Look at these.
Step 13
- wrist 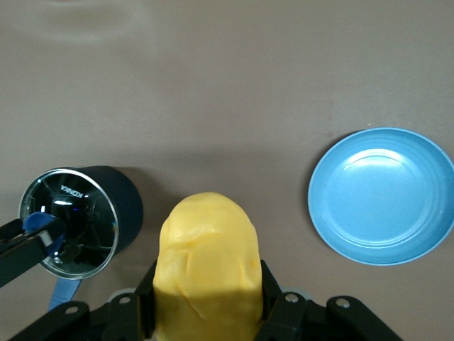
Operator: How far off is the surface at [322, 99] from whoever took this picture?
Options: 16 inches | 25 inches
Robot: 16 inches
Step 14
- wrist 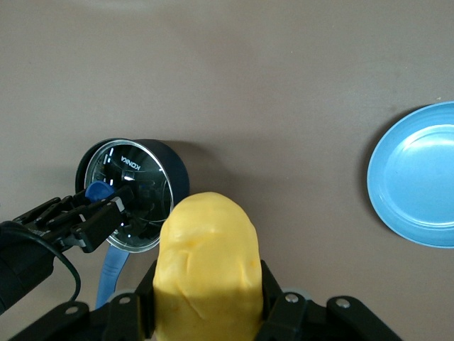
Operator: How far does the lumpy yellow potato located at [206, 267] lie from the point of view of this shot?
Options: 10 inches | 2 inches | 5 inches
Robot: 5 inches
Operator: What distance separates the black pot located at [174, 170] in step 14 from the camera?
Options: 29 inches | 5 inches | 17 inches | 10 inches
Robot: 17 inches
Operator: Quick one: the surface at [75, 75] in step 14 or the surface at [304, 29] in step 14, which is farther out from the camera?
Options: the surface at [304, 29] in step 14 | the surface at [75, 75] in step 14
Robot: the surface at [75, 75] in step 14
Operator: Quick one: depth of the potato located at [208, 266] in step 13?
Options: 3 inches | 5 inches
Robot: 5 inches
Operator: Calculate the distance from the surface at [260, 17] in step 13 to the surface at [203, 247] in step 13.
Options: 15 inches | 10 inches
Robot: 15 inches
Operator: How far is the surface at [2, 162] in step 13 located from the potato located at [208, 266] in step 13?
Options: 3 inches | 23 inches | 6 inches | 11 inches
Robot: 23 inches
